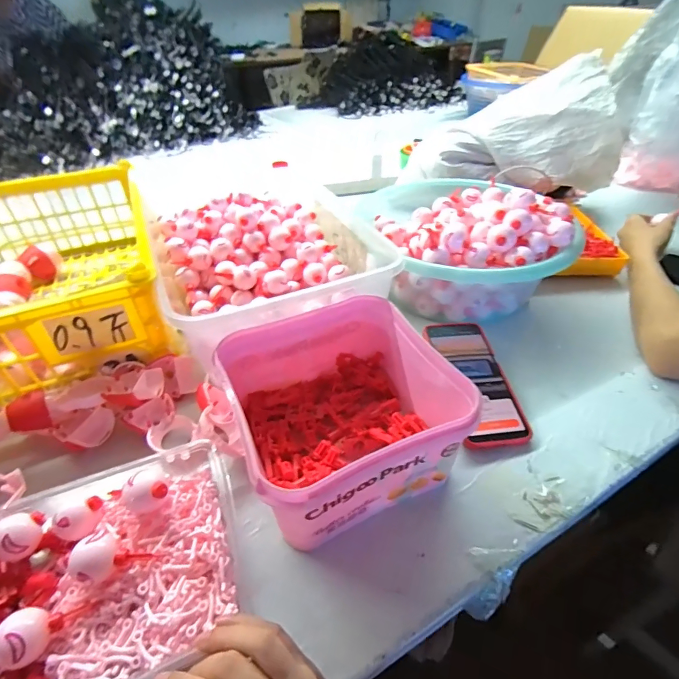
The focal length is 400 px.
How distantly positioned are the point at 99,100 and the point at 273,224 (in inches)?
36.39

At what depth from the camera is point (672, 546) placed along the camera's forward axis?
0.656 meters

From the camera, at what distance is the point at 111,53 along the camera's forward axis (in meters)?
1.204

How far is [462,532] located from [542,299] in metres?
0.404

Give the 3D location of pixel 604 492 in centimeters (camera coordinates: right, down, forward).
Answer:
(25.2, 14.6, 38.4)

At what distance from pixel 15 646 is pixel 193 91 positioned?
1415 millimetres

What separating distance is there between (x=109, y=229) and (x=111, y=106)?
2.121 ft

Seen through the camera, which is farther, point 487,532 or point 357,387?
point 357,387

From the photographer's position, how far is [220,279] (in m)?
0.593

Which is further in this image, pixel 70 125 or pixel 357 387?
pixel 70 125

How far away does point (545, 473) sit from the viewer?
398 millimetres

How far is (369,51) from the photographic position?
5.361 ft

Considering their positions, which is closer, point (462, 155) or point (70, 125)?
point (462, 155)

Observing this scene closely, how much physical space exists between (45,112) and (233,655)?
55.38 inches

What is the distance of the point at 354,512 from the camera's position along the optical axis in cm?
34.7

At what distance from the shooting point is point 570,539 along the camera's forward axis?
74.0 cm

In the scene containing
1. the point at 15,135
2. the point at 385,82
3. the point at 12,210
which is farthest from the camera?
the point at 385,82

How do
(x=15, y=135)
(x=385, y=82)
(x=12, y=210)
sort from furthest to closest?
(x=385, y=82) > (x=15, y=135) > (x=12, y=210)

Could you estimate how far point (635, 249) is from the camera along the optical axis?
2.100ft

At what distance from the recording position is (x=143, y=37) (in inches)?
46.99

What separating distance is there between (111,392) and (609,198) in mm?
1103

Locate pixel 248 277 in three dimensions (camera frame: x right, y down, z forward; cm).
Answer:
(-12.9, -8.8, 57.7)

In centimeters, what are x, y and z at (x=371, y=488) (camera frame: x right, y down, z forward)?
(2.7, 12.3, 33.4)
